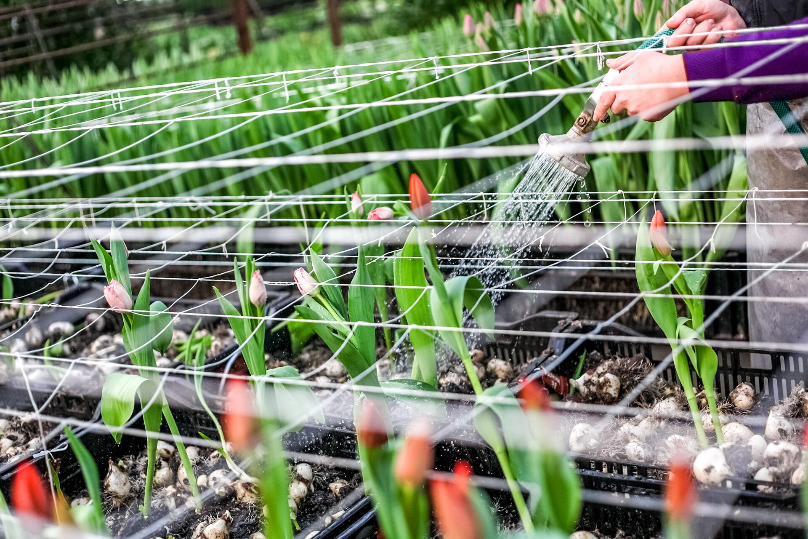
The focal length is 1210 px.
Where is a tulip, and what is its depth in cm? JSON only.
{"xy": [239, 416], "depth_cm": 95.5}
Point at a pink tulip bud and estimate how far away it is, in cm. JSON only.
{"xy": [415, 454], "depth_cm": 90.9}
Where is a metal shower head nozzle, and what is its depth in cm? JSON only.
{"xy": [561, 156], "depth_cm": 136.4}
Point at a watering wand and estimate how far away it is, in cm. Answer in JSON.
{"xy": [587, 119], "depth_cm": 135.7}
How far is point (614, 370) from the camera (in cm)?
153.2
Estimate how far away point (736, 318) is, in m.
1.772
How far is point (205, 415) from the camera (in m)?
1.593
